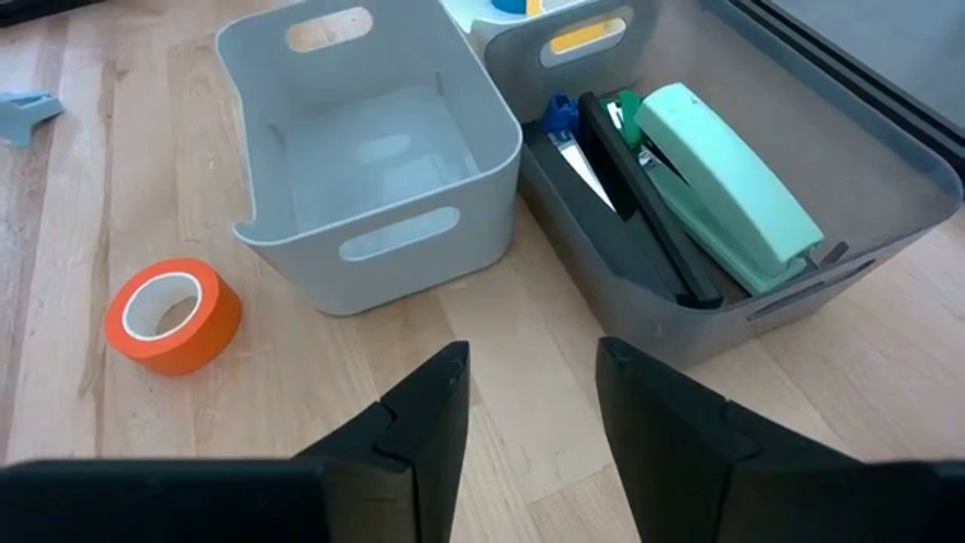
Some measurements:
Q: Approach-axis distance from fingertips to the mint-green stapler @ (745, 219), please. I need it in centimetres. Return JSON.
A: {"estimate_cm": 13.7}
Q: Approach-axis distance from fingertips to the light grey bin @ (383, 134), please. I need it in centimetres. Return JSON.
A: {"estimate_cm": 26.9}
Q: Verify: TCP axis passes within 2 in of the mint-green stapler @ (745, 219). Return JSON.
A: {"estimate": false}
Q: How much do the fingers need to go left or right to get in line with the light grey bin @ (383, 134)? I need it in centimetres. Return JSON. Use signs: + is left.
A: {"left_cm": 8.4}
